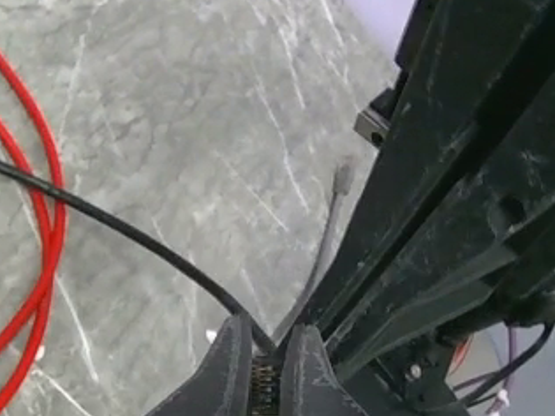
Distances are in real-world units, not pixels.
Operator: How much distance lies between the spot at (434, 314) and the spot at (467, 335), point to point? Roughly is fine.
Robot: 37 cm.
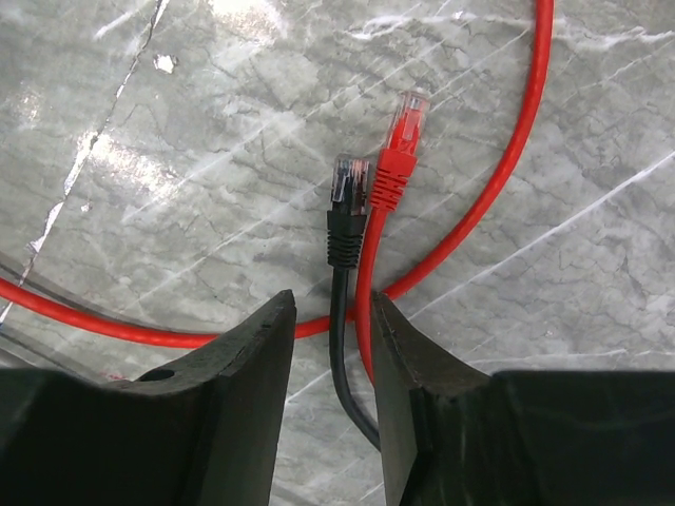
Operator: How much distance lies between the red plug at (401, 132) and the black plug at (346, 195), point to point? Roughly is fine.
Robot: 3 cm.
